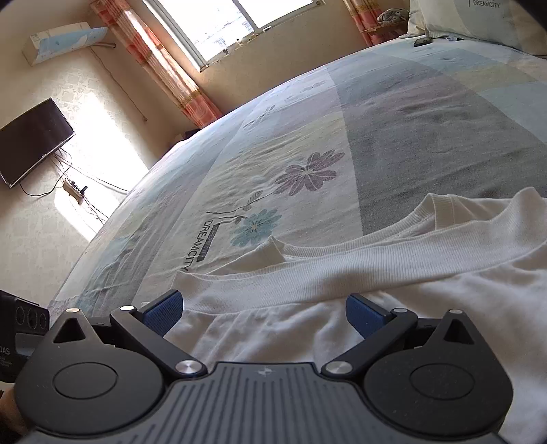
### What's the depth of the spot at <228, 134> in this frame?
0.820 meters

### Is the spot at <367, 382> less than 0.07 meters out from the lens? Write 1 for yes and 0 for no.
1

